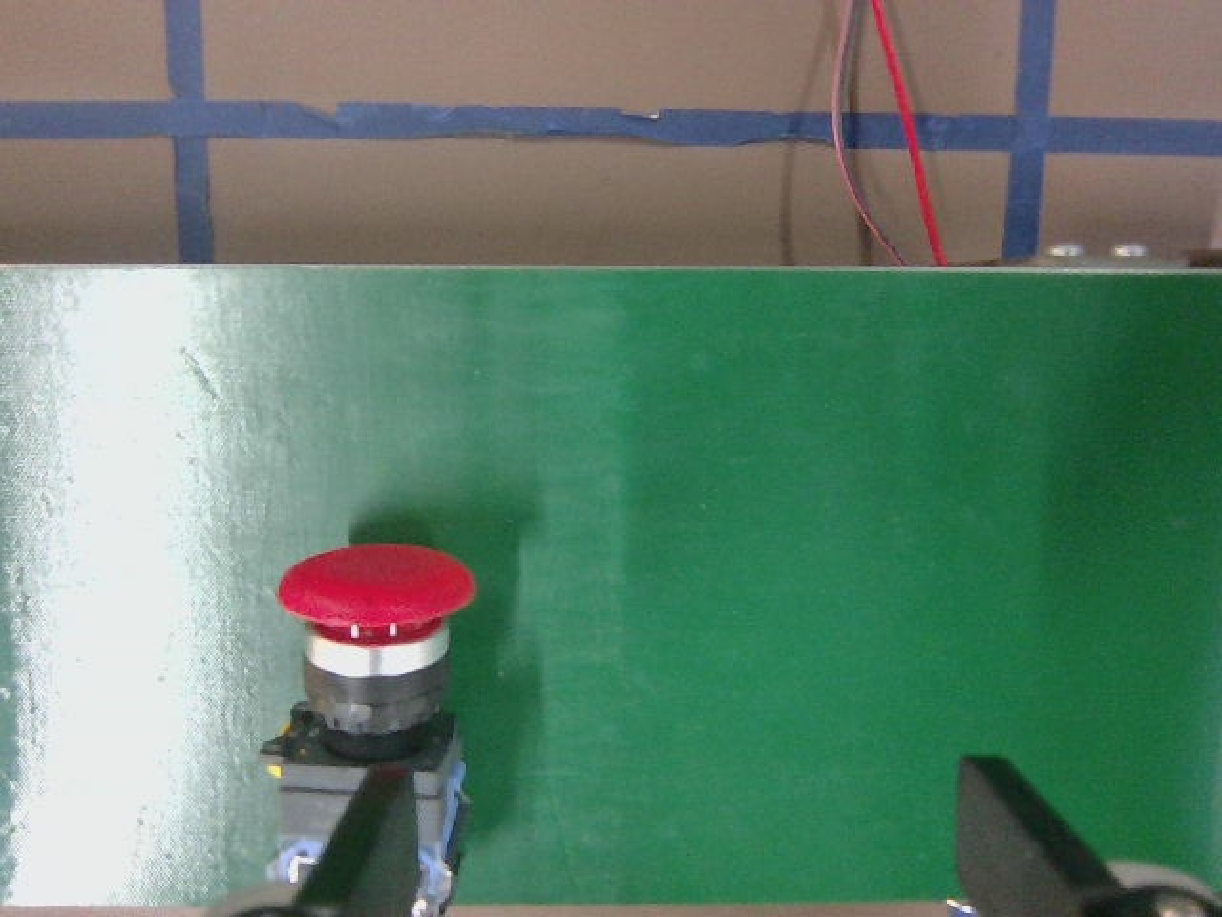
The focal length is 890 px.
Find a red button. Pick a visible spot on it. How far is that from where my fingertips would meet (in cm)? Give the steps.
Where the fingertips would meet: pixel (680, 778), depth ≈ 16.0 cm
Red button: pixel (367, 593), depth ≈ 17.4 cm
Ahead = object depth − fingertip depth = 17.4 − 16.0 = 1.4 cm
Right of the fingertips ≈ -6.0 cm
Down from the fingertips ≈ -3.1 cm
Straight-line distance = √(ahead² + right² + down²) = √(1.4² + (-6.0)² + (-3.1)²) = 6.9 cm
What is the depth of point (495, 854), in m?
0.210
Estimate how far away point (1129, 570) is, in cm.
20.4
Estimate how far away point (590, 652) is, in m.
0.205
